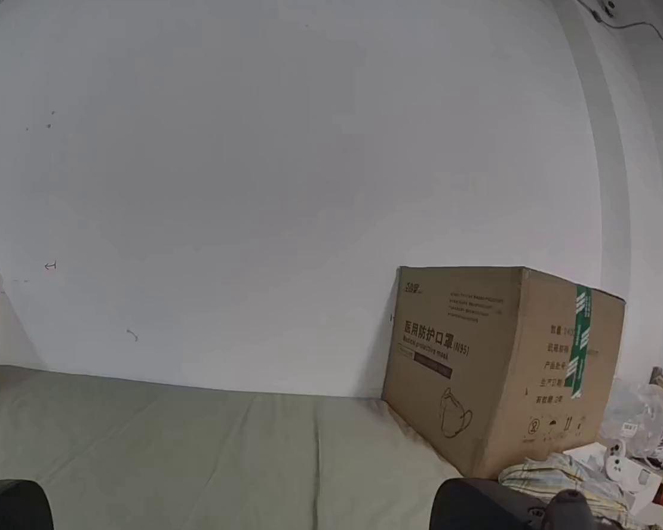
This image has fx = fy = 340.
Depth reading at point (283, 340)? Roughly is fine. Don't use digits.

One hundred thirteen centimetres

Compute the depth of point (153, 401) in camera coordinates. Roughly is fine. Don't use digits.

Eighty-two centimetres

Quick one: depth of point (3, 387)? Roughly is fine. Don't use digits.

Sixty-three centimetres

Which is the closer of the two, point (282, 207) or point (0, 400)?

Point (0, 400)

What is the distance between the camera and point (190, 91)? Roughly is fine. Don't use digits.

One hundred six centimetres

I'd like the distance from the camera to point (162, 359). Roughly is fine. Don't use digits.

One hundred centimetres

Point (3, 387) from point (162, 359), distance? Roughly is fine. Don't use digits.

Fifty-five centimetres

